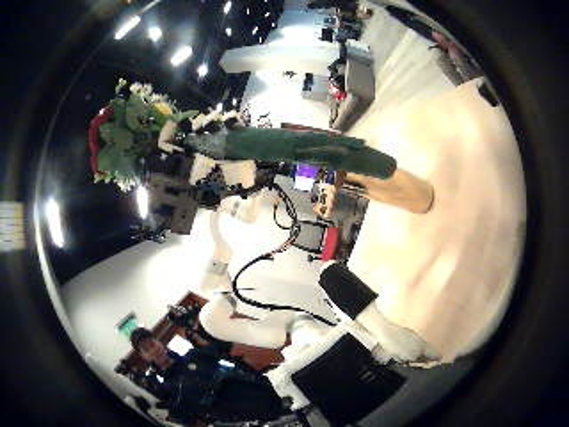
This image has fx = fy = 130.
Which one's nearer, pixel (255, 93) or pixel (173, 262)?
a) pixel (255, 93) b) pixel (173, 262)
b
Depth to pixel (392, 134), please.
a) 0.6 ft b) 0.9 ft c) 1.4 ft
c
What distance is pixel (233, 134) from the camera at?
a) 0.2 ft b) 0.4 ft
b
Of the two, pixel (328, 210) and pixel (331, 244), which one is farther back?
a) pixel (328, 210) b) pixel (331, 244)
b
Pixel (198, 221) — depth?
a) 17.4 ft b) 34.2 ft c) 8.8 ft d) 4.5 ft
c
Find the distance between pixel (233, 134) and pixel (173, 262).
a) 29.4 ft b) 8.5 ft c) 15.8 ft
b
